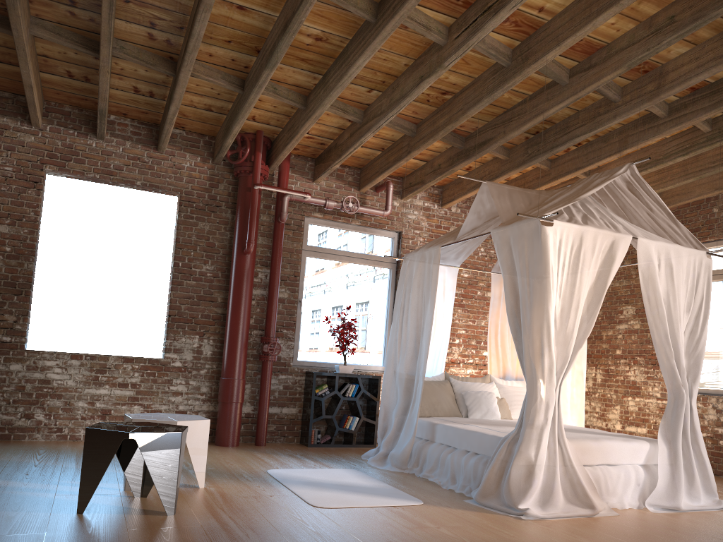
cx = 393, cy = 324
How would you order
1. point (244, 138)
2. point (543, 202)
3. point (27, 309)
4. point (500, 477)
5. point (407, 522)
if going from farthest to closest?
1. point (244, 138)
2. point (27, 309)
3. point (543, 202)
4. point (500, 477)
5. point (407, 522)

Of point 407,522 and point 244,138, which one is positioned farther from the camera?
point 244,138

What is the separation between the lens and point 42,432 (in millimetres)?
6122

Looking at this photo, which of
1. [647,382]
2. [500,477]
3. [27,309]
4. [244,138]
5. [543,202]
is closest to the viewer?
[500,477]

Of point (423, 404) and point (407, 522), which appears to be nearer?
point (407, 522)

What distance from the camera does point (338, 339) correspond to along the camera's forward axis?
23.8 ft

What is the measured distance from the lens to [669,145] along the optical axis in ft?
20.9

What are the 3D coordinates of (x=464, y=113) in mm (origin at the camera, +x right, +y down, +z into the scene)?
(629, -1880, 5531)

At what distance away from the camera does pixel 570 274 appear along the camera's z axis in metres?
4.60

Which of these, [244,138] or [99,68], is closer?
[99,68]

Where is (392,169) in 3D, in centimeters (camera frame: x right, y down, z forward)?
(0, -172, 689)

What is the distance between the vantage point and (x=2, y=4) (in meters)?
4.66

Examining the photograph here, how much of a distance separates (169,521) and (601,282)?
339 cm

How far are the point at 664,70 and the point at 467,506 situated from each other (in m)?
3.79

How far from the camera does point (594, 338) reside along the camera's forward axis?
28.8 ft

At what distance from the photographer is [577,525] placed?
4.09m

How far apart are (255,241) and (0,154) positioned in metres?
2.55

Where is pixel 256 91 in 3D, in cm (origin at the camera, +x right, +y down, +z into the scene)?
(-116, -197, 526)

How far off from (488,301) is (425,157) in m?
2.24

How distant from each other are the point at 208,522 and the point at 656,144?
5.70 metres

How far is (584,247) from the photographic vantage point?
4.60 m

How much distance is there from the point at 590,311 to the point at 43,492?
3.96m

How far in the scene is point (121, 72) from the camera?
5.59 meters
